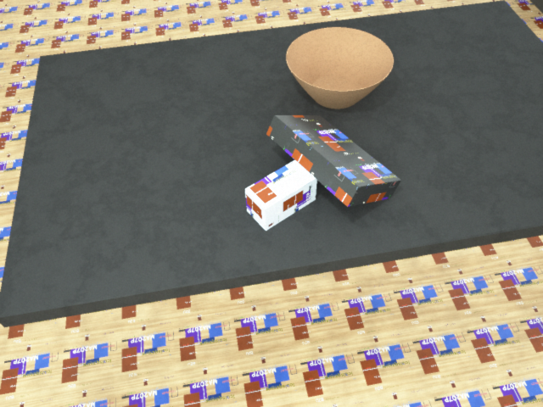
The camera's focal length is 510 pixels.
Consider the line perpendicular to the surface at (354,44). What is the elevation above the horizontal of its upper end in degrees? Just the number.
30
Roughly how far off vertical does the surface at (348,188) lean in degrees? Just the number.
29
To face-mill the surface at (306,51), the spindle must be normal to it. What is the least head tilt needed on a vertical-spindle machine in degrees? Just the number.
59
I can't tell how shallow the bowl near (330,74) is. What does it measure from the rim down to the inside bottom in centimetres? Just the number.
7.0
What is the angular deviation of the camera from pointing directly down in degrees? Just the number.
39
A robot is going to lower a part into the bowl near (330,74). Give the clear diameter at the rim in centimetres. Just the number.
17.5
